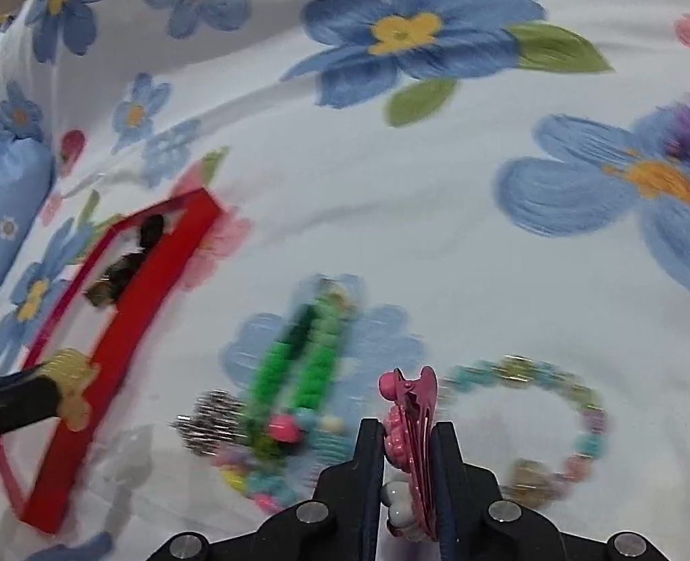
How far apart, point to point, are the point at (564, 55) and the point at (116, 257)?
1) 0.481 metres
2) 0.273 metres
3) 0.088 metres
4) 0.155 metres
1
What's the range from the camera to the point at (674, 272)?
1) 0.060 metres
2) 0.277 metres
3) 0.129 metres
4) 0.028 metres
3
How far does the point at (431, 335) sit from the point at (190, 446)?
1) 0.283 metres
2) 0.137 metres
2
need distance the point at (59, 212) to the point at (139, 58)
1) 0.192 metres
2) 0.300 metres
2
